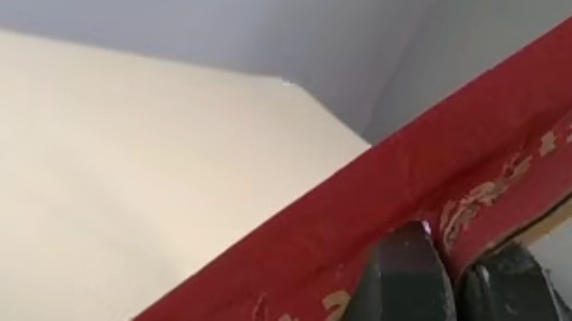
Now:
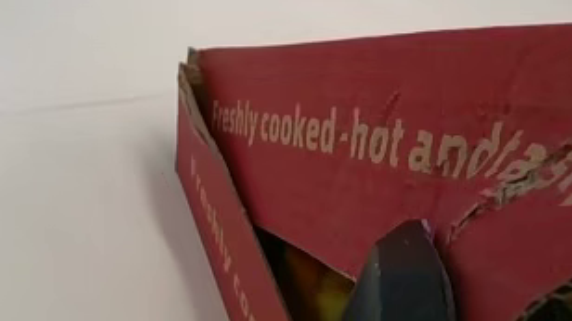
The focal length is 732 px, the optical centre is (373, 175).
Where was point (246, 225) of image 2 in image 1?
out of view
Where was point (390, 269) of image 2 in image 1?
on the gripper
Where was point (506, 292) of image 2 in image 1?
on the gripper
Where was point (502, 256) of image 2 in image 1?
on the gripper
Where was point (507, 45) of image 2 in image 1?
on the gripper
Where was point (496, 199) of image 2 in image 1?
on the gripper
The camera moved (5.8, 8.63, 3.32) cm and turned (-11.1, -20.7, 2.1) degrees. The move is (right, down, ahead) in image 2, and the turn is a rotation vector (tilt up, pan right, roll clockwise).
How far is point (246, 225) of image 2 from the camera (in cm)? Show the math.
In image 1: out of view, so can't triangulate
Estimated depth ~ 17.7 cm
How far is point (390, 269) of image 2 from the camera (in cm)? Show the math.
In image 1: it moves with the camera, so can't triangulate
Estimated depth ~ 7.8 cm
